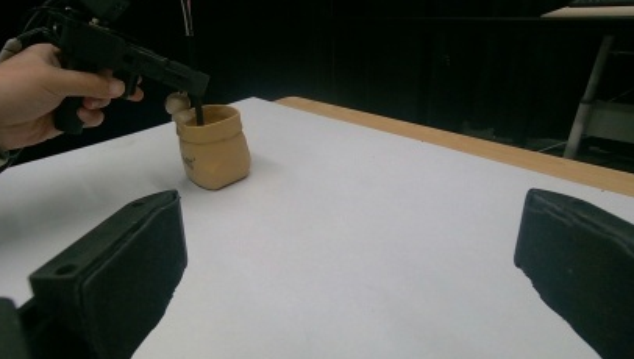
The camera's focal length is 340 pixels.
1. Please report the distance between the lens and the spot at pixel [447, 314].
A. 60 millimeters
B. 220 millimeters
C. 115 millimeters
B.
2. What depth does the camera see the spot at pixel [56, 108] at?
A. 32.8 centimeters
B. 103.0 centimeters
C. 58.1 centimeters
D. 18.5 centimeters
A.
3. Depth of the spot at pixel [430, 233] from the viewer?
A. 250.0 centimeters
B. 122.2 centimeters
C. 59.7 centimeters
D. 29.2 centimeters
D.
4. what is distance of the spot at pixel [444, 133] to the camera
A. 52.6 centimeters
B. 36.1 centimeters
A.
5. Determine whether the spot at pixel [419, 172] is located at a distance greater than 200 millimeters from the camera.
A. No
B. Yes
B.
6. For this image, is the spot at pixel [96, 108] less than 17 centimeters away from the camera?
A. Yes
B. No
B.
